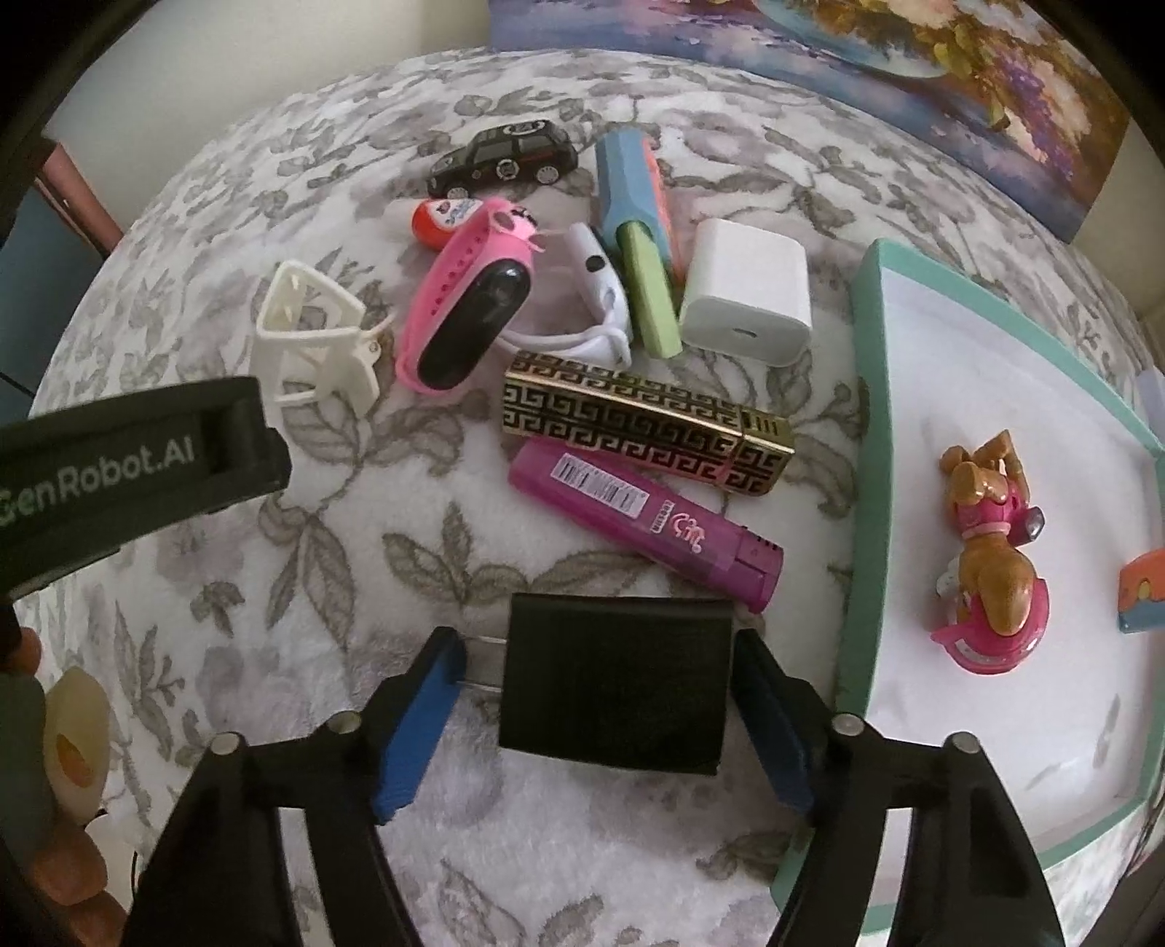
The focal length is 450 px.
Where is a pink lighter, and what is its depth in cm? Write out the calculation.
Pixel: (641, 525)
Edge pixels: (519, 450), (777, 582)
Span in the image = sqrt((777 - 519)^2 + (582 - 450)^2) = 290 px
True span ≈ 8.0 cm
Depth = focal length * true span / span in the image = 450 * 8.0 / 290 = 12.4 cm
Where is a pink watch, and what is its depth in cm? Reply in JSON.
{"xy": [466, 312], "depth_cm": 11.0}
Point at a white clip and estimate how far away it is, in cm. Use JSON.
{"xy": [314, 342], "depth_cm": 10.5}
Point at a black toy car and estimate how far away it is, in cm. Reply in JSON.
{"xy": [503, 164], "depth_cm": 15.5}
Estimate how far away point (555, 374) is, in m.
0.113
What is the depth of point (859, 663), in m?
0.096
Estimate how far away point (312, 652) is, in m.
0.120
